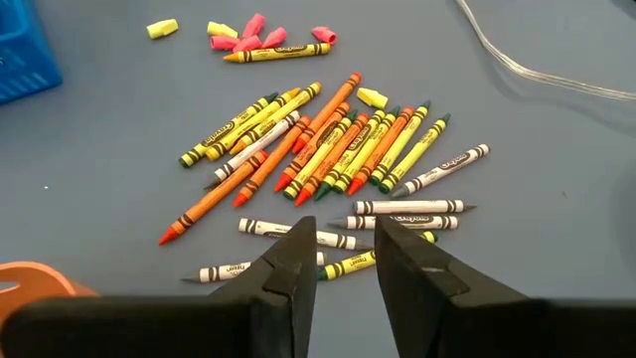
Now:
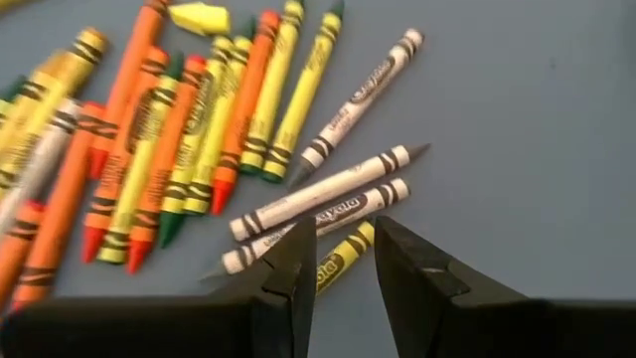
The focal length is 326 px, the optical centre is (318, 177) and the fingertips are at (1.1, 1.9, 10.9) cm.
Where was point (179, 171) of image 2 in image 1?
[339, 165]
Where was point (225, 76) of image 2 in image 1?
[376, 129]
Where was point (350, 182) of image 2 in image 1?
[426, 207]
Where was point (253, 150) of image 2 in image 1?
[380, 171]
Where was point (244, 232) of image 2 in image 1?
[363, 209]
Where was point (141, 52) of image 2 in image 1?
[338, 102]
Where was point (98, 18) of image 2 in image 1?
[321, 79]
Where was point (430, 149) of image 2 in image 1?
[476, 208]
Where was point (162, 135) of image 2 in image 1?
[335, 145]
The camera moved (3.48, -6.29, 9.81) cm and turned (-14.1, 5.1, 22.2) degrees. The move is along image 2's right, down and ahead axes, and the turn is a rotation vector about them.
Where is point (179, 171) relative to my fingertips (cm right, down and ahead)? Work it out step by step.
Same point in image 1: (339, 165)
Lens distortion: small
Corrected for the turn = (339, 165) rotated by (14.1, -5.1, -22.2) degrees = (289, 83)
Shift in x = 289 - 179 = 110 px
Pixels from centre = 289 - 318 = -29 px
Depth = (focal length × move right - pixels from centre × move ahead) / shift = (326 × 3.48 - (-29) × 9.81) / 110 = (1134.48 - (-284.49)) / 110 = 1418.97 / 110 = 12.9 cm
Right of the camera = (x - centre x) × depth / focal length = (179 - 318) × 12.9 / 326 = -5.5 cm
Down from the camera = (y - centre y) × depth / focal length = (171 - 177) × 12.9 / 326 = -0.2 cm
Offset = (right, down, depth) - fingertips = (-5.5, -0.2, 12.9) - (1.1, 1.9, 10.9) = (-6.6, -2.1, 2.0) cm
Between the fingers? no
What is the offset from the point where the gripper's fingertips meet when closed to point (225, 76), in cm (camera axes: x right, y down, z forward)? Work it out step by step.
Same point in image 1: (376, 129)
Lens distortion: small
Corrected for the turn = (376, 129) rotated by (14.1, -5.1, -22.2) degrees = (310, 30)
Shift in x = 310 - 225 = 85 px
Pixels from centre = 310 - 318 = -8 px
Depth = (focal length × move right - pixels from centre × move ahead) / shift = (326 × 3.48 - (-8) × 9.81) / 85 = (1134.48 - (-78.48)) / 85 = 1212.96 / 85 = 14.3 cm
Right of the camera = (x - centre x) × depth / focal length = (225 - 318) × 14.3 / 326 = -4.1 cm
Down from the camera = (y - centre y) × depth / focal length = (76 - 177) × 14.3 / 326 = -4.4 cm
Offset = (right, down, depth) - fingertips = (-4.1, -4.4, 14.3) - (1.1, 1.9, 10.9) = (-5.2, -6.3, 3.4) cm
Between the fingers? no
